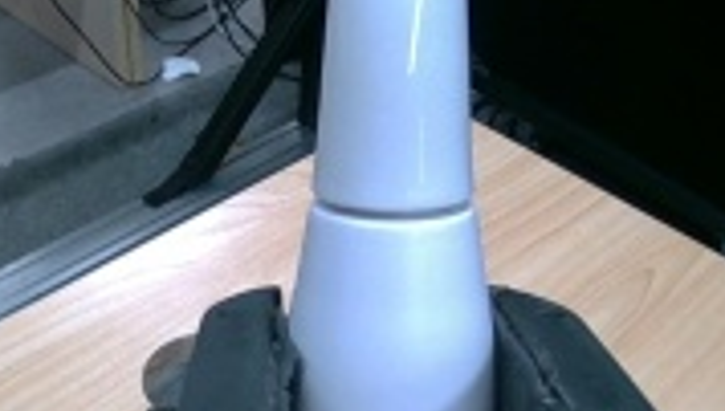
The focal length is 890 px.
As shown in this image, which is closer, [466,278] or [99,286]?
[466,278]

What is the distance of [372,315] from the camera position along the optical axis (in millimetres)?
90

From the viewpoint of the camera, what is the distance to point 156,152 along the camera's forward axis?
1502mm

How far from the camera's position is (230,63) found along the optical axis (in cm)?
173.1

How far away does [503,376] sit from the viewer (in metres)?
0.095

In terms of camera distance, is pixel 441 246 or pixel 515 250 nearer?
pixel 441 246

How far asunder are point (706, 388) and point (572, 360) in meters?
0.335

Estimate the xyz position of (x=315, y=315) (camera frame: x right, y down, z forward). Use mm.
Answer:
(-5, 12, 93)

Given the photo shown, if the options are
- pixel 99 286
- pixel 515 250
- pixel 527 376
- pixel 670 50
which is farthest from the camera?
pixel 670 50

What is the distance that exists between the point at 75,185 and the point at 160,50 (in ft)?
1.420

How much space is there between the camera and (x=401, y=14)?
9.0cm

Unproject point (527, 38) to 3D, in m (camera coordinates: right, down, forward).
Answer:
(0.203, -0.204, 1.155)

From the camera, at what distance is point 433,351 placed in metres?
0.090

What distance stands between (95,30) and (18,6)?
270 mm

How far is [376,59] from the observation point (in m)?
0.090

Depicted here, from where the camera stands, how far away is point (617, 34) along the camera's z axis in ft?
3.458

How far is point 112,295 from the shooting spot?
402mm

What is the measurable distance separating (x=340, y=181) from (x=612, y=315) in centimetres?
35.6

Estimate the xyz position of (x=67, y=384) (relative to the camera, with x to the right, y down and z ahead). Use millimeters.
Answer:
(-124, 75, 358)

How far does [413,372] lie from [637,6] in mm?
1001

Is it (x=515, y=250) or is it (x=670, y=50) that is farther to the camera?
(x=670, y=50)

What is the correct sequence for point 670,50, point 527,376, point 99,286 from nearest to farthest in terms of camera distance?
point 527,376
point 99,286
point 670,50

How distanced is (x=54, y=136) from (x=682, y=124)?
3.266ft
